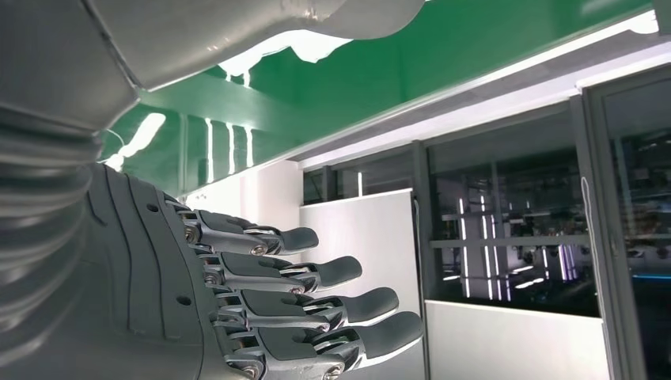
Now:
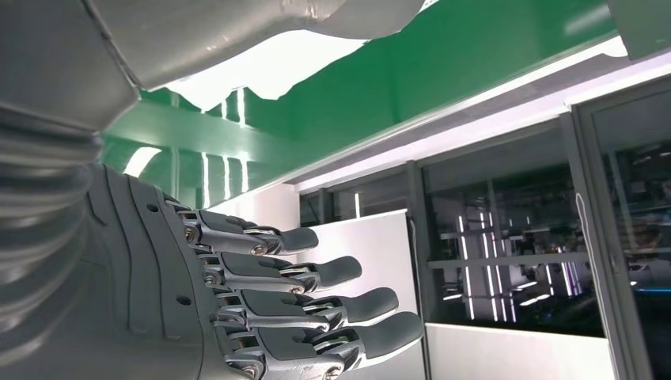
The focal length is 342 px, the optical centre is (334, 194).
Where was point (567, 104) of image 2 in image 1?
[578, 86]
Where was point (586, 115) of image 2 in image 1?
[597, 98]
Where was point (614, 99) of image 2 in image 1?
[626, 83]
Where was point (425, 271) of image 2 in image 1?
[426, 250]
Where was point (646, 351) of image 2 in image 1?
[637, 332]
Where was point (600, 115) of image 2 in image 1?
[611, 99]
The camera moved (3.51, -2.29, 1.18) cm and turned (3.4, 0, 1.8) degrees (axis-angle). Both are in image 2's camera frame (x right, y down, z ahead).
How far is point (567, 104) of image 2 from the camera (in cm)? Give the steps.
Match in image 1: (578, 86)
Lens distortion: small
Without the rotation = (578, 86) rotated by (-3.4, 0, -1.8) degrees = (571, 101)
Disparity in x = 571 − 567 = 4 px, too small to triangulate
Depth ≈ 240.1 cm
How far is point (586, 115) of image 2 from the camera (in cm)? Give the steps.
Match in image 1: (597, 98)
Lens distortion: small
Without the rotation = (597, 98) rotated by (-3.4, 0, -1.8) degrees = (590, 112)
Disparity in x = 590 − 586 = 4 px, too small to triangulate
Depth ≈ 236.9 cm
